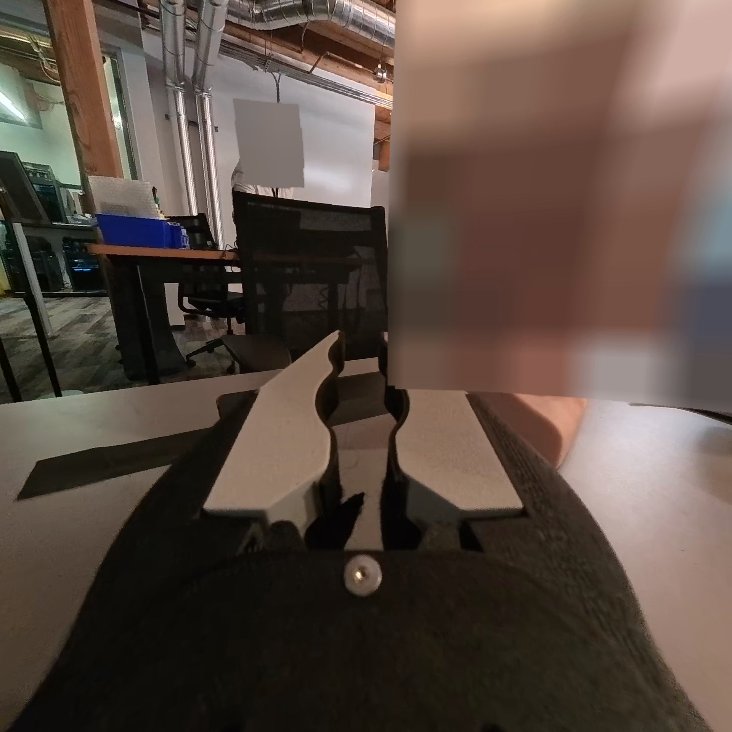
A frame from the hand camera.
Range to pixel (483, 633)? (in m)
0.04
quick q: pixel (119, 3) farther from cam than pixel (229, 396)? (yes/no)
yes
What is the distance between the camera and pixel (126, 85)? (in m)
2.65
